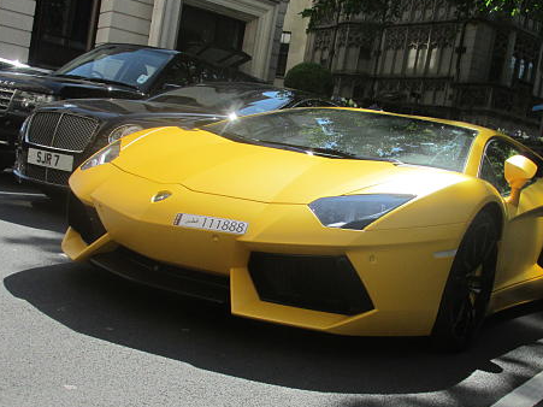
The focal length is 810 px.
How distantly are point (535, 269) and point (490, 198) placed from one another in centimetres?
127

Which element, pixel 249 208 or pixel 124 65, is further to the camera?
pixel 124 65

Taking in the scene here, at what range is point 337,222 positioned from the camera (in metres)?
3.67

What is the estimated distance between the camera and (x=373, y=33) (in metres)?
15.6

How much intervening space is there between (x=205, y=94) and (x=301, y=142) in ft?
11.2

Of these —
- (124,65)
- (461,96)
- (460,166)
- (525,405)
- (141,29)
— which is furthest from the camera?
(461,96)

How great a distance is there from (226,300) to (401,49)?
40797 millimetres

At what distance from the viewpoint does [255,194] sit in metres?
3.84

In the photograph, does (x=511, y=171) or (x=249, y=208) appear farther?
(x=511, y=171)

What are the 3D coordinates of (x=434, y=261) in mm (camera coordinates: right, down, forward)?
(765, 275, 3830)

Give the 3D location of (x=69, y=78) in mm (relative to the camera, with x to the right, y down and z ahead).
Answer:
(-2117, -1304, 8480)

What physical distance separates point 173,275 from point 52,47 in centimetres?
1997

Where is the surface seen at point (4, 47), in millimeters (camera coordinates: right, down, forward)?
(-7096, -4139, 21495)

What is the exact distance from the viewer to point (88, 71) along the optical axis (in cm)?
883

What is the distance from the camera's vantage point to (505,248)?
183 inches

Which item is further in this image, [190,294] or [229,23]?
[229,23]

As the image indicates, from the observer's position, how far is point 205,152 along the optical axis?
4403 mm

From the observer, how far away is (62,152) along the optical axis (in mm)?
6515

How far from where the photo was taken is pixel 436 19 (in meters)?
41.1

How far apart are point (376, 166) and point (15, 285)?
199cm

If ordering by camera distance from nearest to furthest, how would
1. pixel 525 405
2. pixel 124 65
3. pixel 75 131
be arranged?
pixel 525 405
pixel 75 131
pixel 124 65

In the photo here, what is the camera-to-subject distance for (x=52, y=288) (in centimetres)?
433

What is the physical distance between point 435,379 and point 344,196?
96 centimetres
